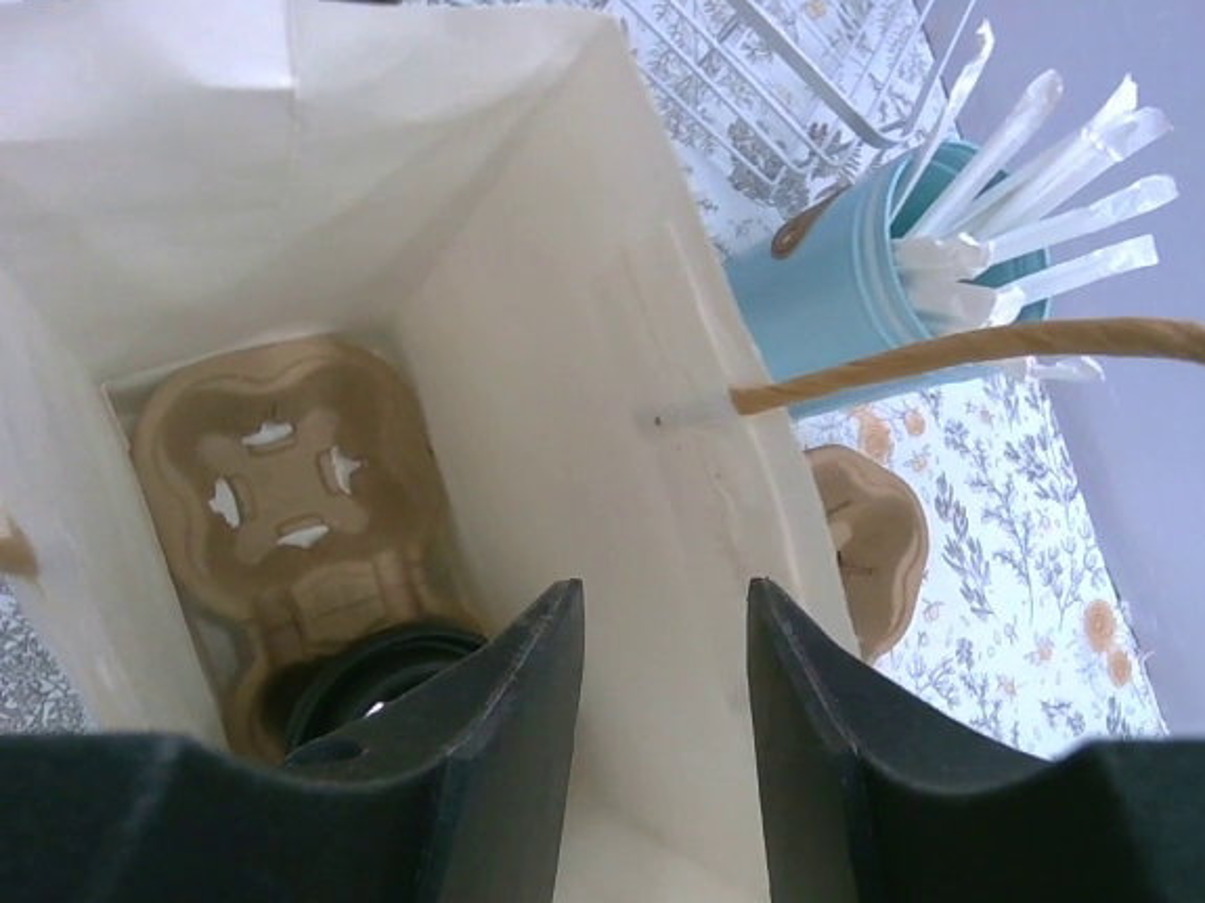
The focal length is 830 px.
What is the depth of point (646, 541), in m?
0.216
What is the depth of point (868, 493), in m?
0.455
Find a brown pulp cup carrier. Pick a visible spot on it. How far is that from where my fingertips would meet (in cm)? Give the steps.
Where the fingertips would meet: at (663, 599), depth ≈ 14.9 cm
Brown pulp cup carrier: at (286, 468), depth ≈ 35.9 cm
Ahead = object depth − fingertip depth = 35.9 − 14.9 = 21.0 cm
Right of the fingertips ≈ -16.8 cm
Down from the fingertips ≈ -3.0 cm
Straight-line distance = √(ahead² + right² + down²) = √(21.0² + (-16.8)² + (-3.0)²) = 27.1 cm
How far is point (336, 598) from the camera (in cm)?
33.7
